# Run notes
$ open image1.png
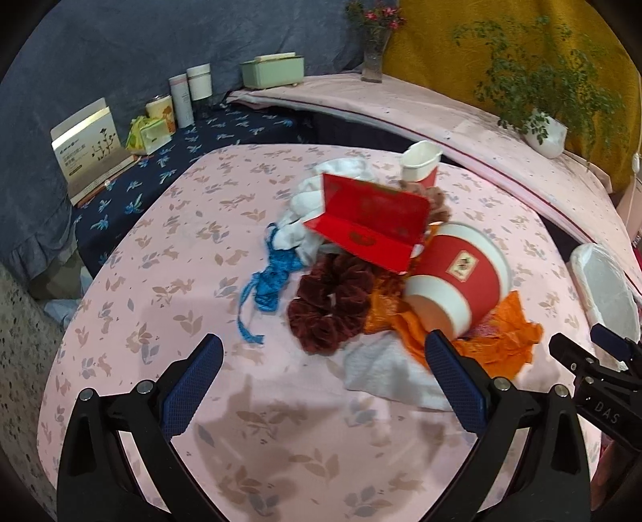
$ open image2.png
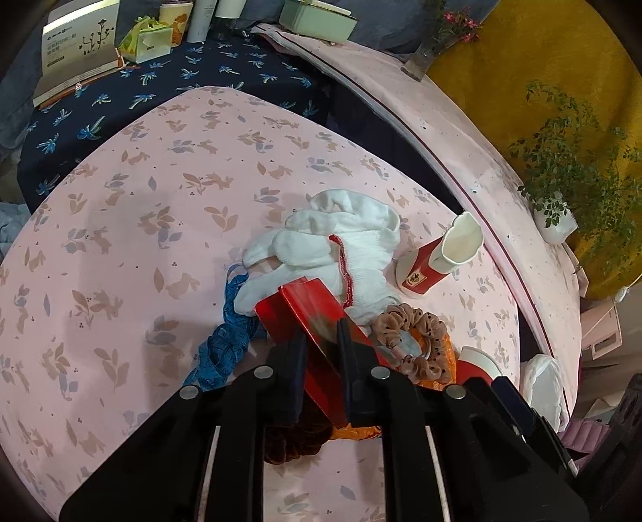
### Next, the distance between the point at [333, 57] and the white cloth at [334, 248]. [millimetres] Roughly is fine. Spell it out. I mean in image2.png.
Five hundred twenty-one millimetres.

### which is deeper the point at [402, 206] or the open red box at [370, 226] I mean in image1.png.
The open red box at [370, 226].

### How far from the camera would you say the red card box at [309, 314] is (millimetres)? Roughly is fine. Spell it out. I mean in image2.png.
One hundred twenty-four millimetres.

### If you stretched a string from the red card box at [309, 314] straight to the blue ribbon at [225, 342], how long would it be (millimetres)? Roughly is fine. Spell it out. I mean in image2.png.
Sixty-five millimetres.

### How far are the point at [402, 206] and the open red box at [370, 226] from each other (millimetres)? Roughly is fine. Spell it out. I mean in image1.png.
Forty-one millimetres.

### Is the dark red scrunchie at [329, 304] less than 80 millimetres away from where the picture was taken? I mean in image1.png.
No.

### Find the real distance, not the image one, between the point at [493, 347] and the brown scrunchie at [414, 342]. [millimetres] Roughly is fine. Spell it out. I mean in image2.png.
One hundred ninety-five millimetres.

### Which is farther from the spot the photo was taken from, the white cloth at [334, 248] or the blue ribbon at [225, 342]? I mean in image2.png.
The white cloth.

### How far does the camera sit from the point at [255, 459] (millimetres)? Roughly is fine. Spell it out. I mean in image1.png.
One hundred twenty-eight millimetres.

